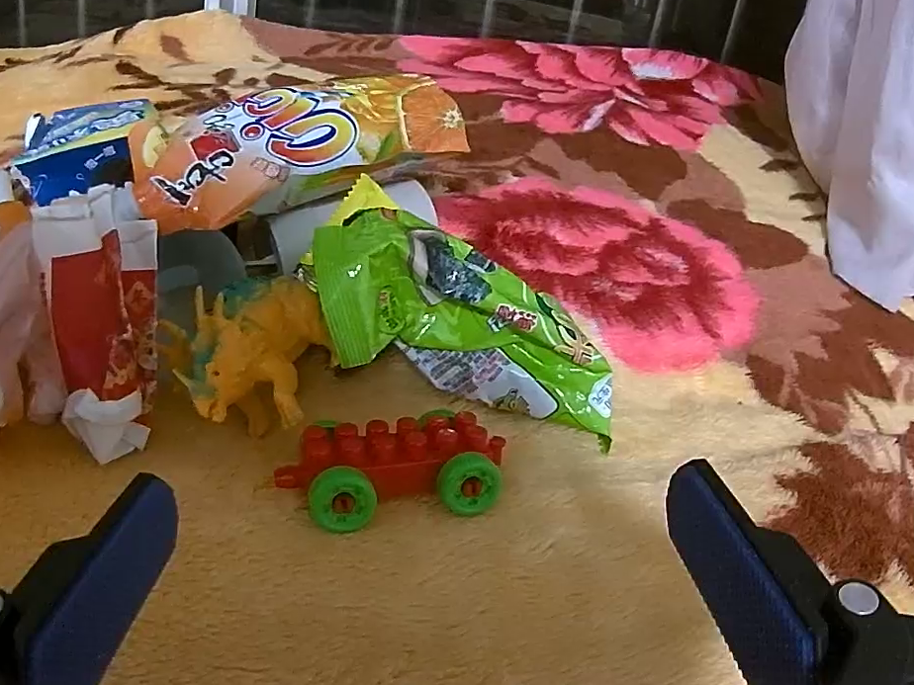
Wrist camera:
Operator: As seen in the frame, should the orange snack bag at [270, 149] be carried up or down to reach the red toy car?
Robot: down
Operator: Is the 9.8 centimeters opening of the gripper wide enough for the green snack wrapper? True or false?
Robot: True.
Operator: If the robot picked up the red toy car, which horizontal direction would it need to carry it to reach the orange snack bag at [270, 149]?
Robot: left
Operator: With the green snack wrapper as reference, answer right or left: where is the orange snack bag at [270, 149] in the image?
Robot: left
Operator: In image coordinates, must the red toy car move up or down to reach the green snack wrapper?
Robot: up
